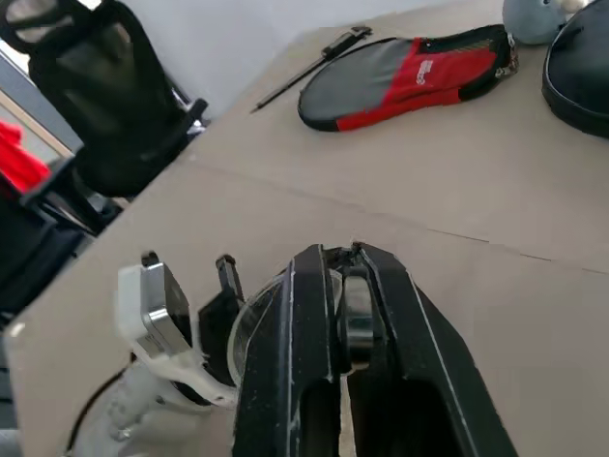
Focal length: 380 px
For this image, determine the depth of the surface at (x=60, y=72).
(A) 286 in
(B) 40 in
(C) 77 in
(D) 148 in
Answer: (B) 40 in
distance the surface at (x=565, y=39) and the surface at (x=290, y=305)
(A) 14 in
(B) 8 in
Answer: (A) 14 in
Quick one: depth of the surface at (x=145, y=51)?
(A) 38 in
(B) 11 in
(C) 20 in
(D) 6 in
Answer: (A) 38 in
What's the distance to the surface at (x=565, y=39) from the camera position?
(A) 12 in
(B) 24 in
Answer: (A) 12 in
